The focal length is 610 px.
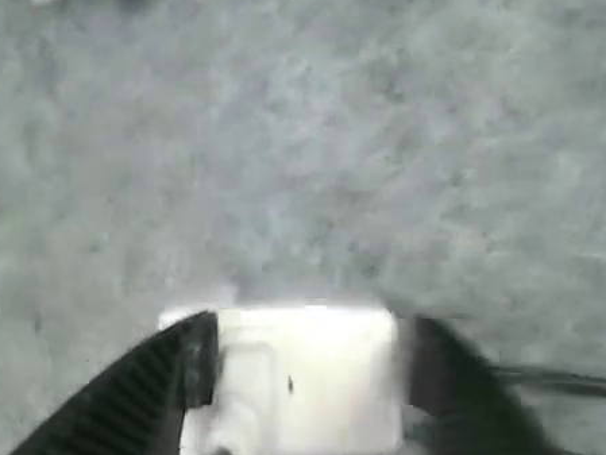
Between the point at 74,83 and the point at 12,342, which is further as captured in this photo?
the point at 12,342

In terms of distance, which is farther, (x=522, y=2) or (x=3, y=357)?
(x=3, y=357)

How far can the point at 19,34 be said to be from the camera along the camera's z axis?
0.357 ft

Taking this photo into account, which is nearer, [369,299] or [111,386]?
[111,386]

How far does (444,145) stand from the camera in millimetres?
117

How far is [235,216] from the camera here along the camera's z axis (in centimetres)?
12.4

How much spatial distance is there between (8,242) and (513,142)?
0.341 feet

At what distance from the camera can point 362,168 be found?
0.119m

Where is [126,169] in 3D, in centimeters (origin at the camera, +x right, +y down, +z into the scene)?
(-3.5, -1.2, 11.9)

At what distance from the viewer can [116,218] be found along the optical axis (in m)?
0.124

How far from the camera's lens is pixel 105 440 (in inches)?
3.53

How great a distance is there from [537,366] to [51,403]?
11.4cm

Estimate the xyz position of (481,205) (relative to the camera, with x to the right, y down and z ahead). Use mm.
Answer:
(35, -4, 122)

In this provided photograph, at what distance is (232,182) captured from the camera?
0.120m

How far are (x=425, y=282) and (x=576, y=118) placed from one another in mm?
43

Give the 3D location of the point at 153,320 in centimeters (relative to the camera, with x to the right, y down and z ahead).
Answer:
(-3.3, 2.1, 13.4)

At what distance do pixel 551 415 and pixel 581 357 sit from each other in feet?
0.055

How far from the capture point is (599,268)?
0.127m

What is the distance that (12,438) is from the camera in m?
0.150

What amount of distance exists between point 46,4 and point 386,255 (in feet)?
0.263
